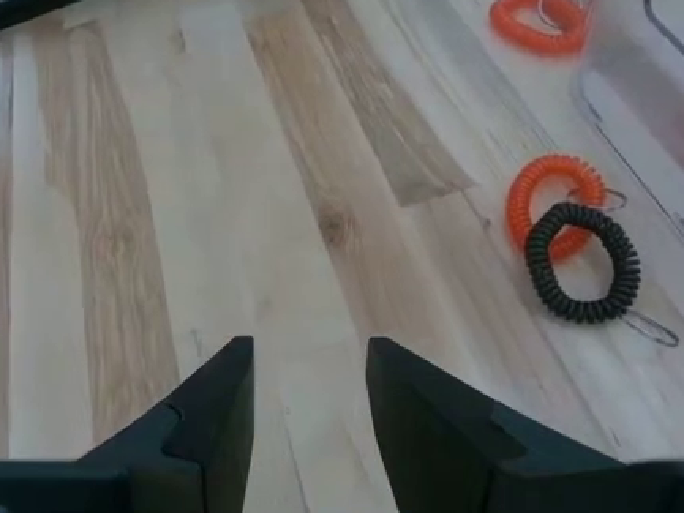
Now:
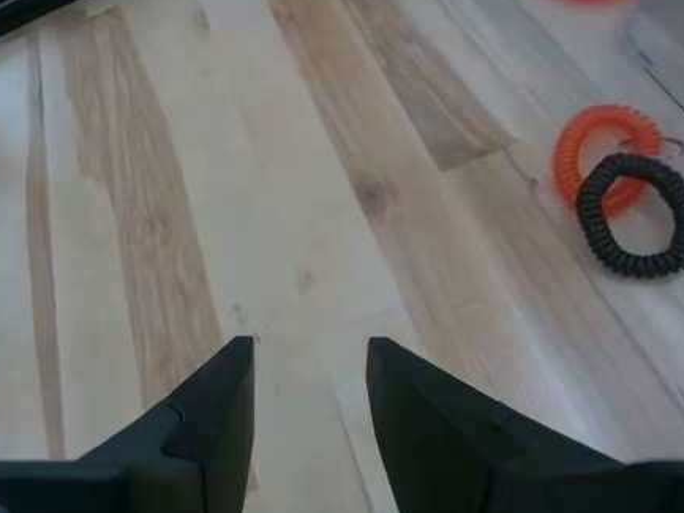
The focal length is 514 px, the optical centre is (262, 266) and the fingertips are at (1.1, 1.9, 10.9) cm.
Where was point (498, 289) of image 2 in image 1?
[449, 326]
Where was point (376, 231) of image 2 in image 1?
[336, 262]
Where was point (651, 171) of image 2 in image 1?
[595, 221]
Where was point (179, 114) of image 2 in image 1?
[150, 133]
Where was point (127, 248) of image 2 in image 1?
[88, 264]
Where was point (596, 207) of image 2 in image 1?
[543, 252]
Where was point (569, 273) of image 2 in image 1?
[516, 315]
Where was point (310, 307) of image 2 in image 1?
[266, 334]
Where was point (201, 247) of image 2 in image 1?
[162, 268]
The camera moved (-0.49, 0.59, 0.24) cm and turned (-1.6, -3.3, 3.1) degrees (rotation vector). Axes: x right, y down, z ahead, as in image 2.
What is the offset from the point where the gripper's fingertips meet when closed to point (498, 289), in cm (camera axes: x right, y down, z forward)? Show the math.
Same point in image 1: (449, 326)
Lens distortion: small
Without the rotation = (449, 326) rotated by (1.6, 3.3, -3.1) degrees = (485, 302)
Disparity in x = 485 - 498 = -13 px
Pixels from centre = 485 - 262 = 223 px
Depth = (focal length * move right - pixels from centre * move ahead) / disparity = (514 * (-0.49) - 223 * 0.24) / (-13) = (-251.86 - 53.52) / (-13) = -305.38 / (-13) = 23.5 cm
Right of the camera = (x - centre x) * depth / focal length = (498 - 262) * 23.5 / 514 = 10.8 cm
Down from the camera = (y - centre y) * depth / focal length = (289 - 266) * 23.5 / 514 = 1.1 cm
Offset = (right, down, depth) - fingertips = (10.8, 1.1, 23.5) - (1.1, 1.9, 10.9) = (9.7, -0.8, 12.6) cm
Between the fingers? no
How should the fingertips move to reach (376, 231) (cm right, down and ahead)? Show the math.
Same point in image 1: (336, 262)
Lens distortion: small
Without the rotation = (336, 262) rotated by (1.6, 3.3, -3.1) degrees = (366, 243)
Disparity in y = 243 - 231 = 12 px
Pixels from centre = 243 - 266 = -23 px
Depth = (focal length * move down - pixels from centre * move ahead) / disparity = (514 * 0.59 - (-23) * 0.24) / 12 = (303.26 - (-5.52)) / 12 = 308.78 / 12 = 25.7 cm
Right of the camera = (x - centre x) * depth / focal length = (376 - 262) * 25.7 / 514 = 5.7 cm
Down from the camera = (y - centre y) * depth / focal length = (231 - 266) * 25.7 / 514 = -1.8 cm
Offset = (right, down, depth) - fingertips = (5.7, -1.8, 25.7) - (1.1, 1.9, 10.9) = (4.6, -3.7, 14.8) cm
Between the fingers? no
